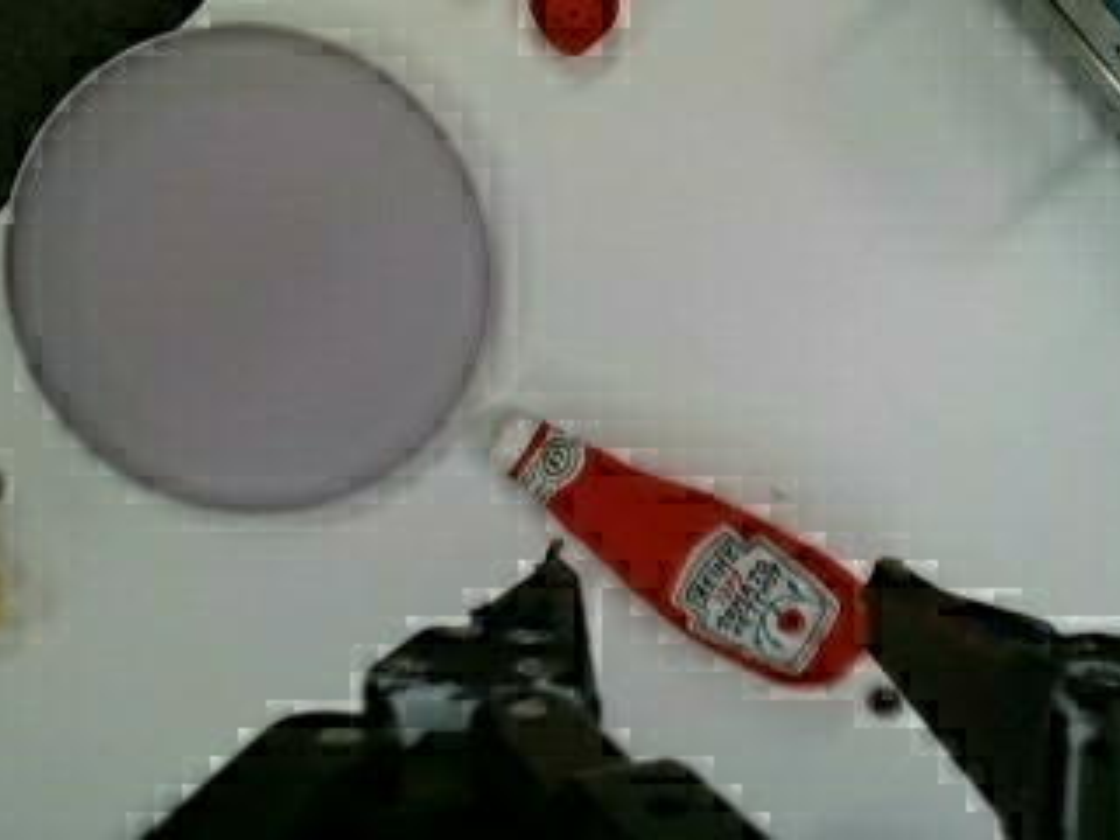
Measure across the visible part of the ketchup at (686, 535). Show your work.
Real size ≈ 6.2 cm
Opposite edges: (650, 605), (709, 494)
Size in the image = √((709 − 650)² + (605 − 494)²) = 126 px
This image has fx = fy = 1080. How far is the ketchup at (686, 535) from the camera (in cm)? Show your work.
Depth = focal length × real size ÷ size in the image = 1080 × 6.2 ÷ 126 = 53.1 cm
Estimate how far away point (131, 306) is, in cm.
53.2
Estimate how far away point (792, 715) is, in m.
0.562
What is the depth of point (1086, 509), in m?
0.566
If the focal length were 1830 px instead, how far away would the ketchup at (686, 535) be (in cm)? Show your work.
Depth = focal length × real size ÷ size in the image = 1830 × 6.2 ÷ 126 = 90.0 cm
